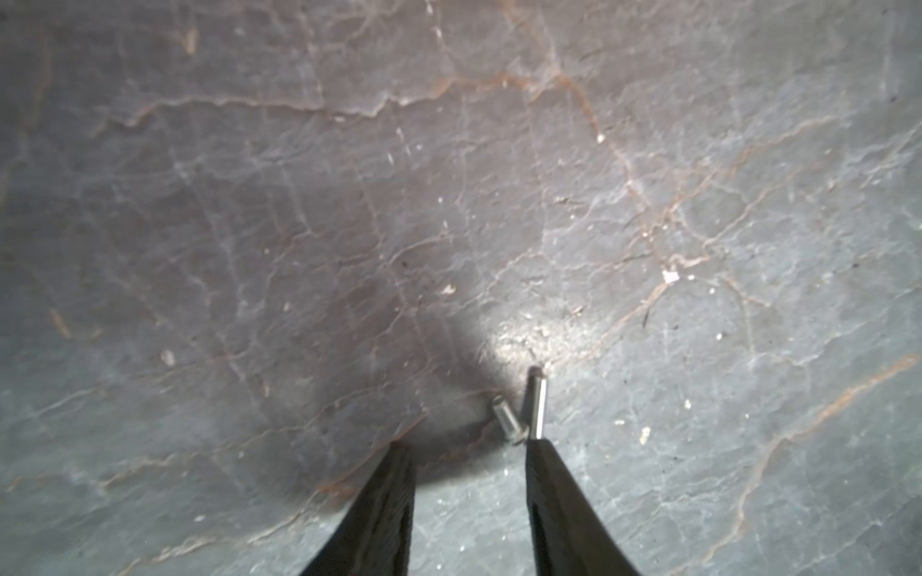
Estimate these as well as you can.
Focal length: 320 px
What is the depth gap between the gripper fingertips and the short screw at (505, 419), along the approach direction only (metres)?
Around 0.010 metres.
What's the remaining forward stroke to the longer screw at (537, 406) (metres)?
Around 0.012 metres.
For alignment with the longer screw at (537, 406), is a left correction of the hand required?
No.
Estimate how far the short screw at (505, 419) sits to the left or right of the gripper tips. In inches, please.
Right: 0.5 inches.
